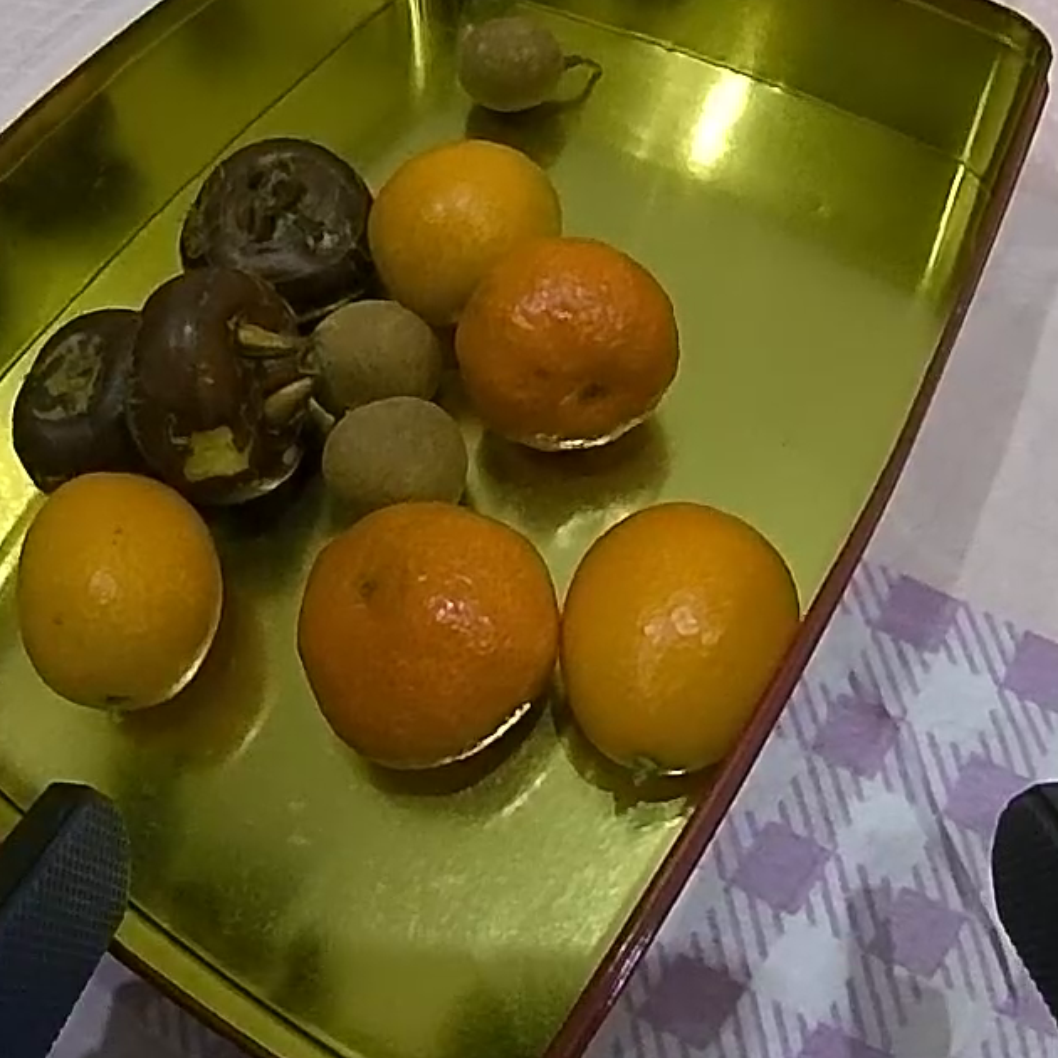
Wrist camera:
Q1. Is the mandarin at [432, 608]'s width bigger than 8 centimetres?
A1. no

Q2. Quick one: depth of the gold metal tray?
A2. 23.5 centimetres

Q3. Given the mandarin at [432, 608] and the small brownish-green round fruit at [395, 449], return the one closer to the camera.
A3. the mandarin

